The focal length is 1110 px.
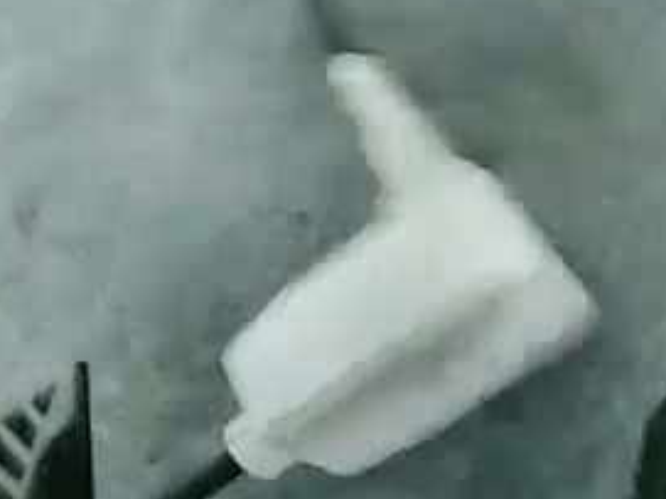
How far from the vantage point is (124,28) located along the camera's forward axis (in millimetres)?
237

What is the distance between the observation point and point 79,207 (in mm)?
226

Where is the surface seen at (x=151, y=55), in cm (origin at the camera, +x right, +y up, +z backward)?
(-3.9, 4.1, -23.2)

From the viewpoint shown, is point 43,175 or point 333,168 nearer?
point 333,168

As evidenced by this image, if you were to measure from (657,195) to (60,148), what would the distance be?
120mm

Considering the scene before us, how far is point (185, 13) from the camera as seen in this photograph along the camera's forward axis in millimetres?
232

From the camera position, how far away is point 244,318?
20.6cm

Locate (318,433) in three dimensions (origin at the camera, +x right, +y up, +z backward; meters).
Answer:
(-0.002, -0.029, -0.176)

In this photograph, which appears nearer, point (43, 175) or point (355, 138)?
point (355, 138)

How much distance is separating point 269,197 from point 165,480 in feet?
0.184

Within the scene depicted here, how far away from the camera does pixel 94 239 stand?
0.729 ft

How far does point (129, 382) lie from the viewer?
21.0 cm

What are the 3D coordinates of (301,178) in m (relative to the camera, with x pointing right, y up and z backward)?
(-0.006, 0.014, -0.211)

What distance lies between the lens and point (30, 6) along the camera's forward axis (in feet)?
0.814

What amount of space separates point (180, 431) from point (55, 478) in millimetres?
96

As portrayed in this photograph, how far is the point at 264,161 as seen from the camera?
215mm

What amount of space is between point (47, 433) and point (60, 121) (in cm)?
13.7

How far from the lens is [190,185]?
21.8 centimetres
